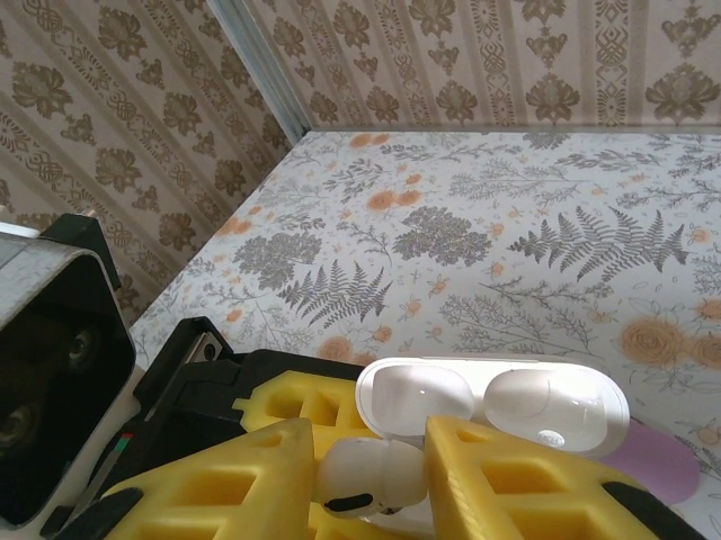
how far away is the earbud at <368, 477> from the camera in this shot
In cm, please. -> 8.2 centimeters.
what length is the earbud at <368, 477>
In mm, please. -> 21 millimeters.
